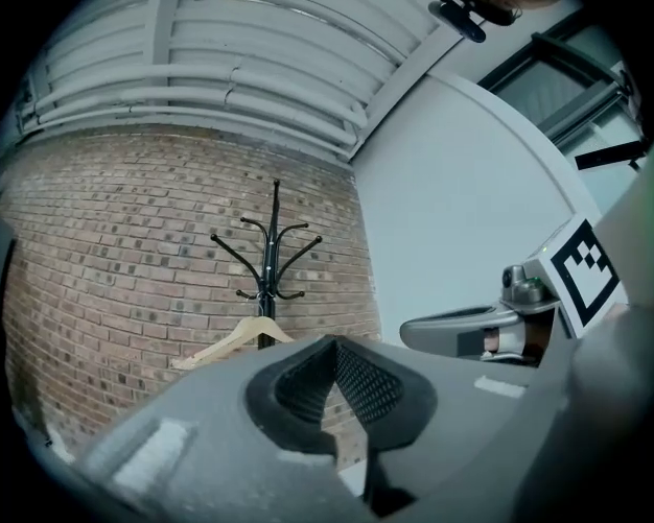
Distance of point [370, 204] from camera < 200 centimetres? Yes
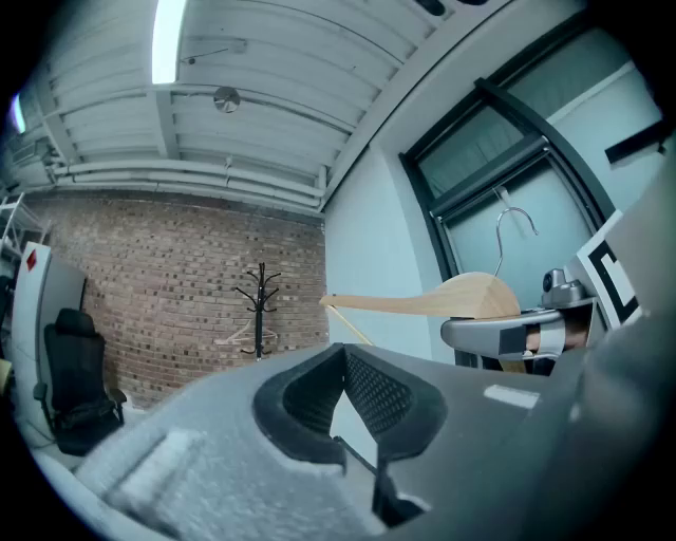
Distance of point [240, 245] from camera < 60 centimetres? No
